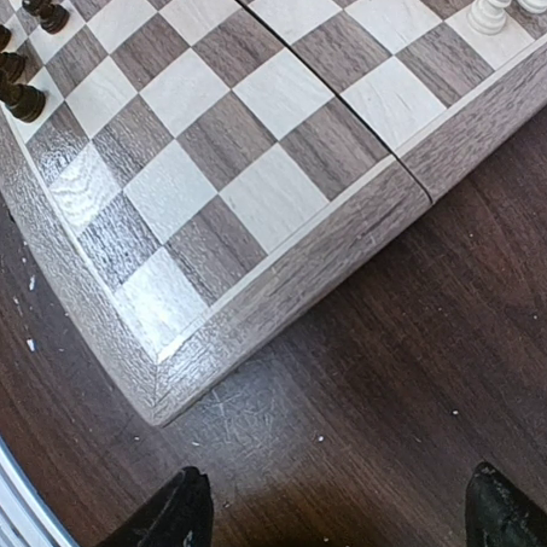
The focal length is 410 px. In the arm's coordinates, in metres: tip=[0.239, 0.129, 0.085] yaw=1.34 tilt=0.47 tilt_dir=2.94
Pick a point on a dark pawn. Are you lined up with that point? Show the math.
Dark pawn: pixel (22, 103)
Where the gripper would land: (339, 408)
Error right in the image ≈ -0.141 m
Error up in the image ≈ 0.137 m
Image right, in the arm's axes = (cos(yaw), sin(yaw)) = (cos(1.34), sin(1.34)) = (0.229, 0.973)
Image up, in the arm's axes = (-sin(yaw), cos(yaw)) = (-0.973, 0.229)
Move = error right · image right + error up · image up = -0.141 · (0.229, 0.973) + 0.137 · (-0.973, 0.229) = (-0.166, -0.106) m
Goal = tip + move = (0.239, 0.129) + (-0.166, -0.106) = (0.073, 0.023) m
Distance to move = √((-0.166)² + (-0.106)²) = 0.197 m
Lined up (within 0.02 m)? 0.197 ≥ 0.02, so no
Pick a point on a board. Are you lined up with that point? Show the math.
Board: pixel (236, 139)
Where the gripper would land: (339, 408)
Error right in the image ≈ -0.037 m
Error up in the image ≈ 0.108 m
Image right, in the arm's axes = (cos(yaw), sin(yaw)) = (cos(1.34), sin(1.34)) = (0.229, 0.973)
Image up, in the arm's axes = (-sin(yaw), cos(yaw)) = (-0.973, 0.229)
Move = error right · image right + error up · image up = -0.037 · (0.229, 0.973) + 0.108 · (-0.973, 0.229) = (-0.114, -0.011) m
Goal = tip + move = (0.239, 0.129) + (-0.114, -0.011) = (0.125, 0.118) m
Distance to move = √((-0.114)² + (-0.011)²) = 0.115 m
Lined up (within 0.02 m)? 0.115 ≥ 0.02, so no
